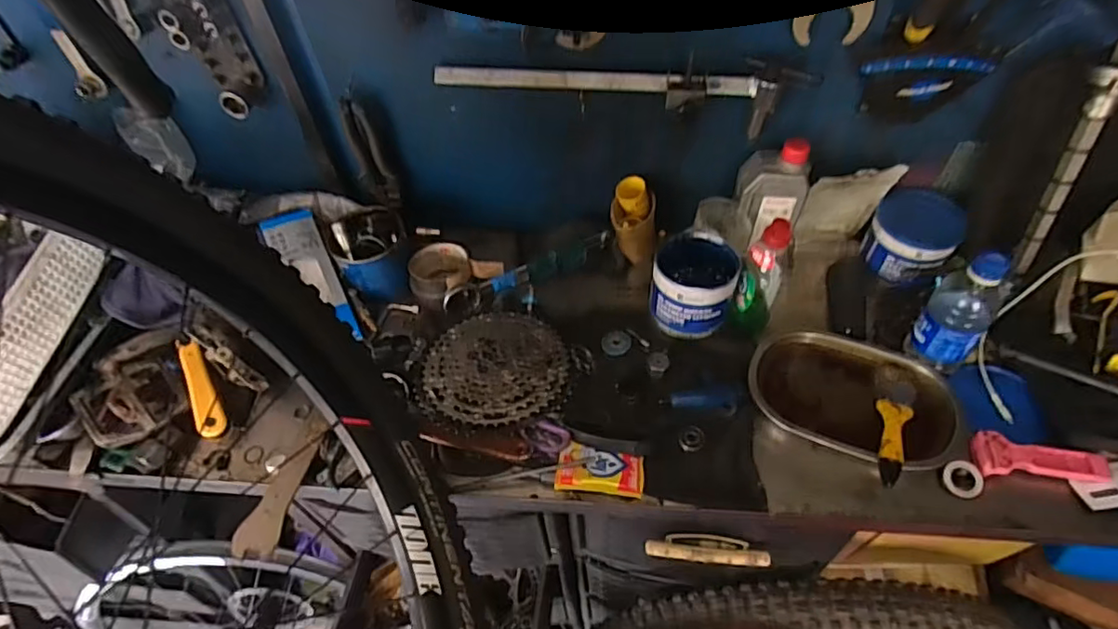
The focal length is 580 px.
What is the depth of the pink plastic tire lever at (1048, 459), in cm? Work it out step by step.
Endpoints: (970, 452), (1108, 460)
Actual span ≈ 14.4 cm
Span in the image = √((1108 − 970)² + (460 − 452)²) = 138 px
Distance = focal length × actual span ÷ span in the image = 580 × 14.4 ÷ 138 = 60.5 cm
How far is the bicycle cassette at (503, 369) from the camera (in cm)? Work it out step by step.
Endpoints: (419, 369), (572, 369)
Actual span ≈ 18.5 cm
Span in the image = 572 − 419 = 153 px
Distance = focal length × actual span ÷ span in the image = 580 × 18.5 ÷ 153 = 70.1 cm
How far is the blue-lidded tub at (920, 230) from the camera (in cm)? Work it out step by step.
Endpoints: (865, 236), (965, 236)
Actual span ≈ 13.2 cm
Span in the image = 965 − 865 = 100 px
Distance = focal length × actual span ÷ span in the image = 580 × 13.2 ÷ 100 = 76.6 cm
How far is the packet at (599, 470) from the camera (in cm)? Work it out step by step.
Endpoints: (556, 466), (645, 476)
Actual span ≈ 9.5 cm
Span in the image = √((645 − 556)² + (476 − 466)²) = 90 px
Distance = focal length × actual span ÷ span in the image = 580 × 9.5 ÷ 90 = 61.2 cm
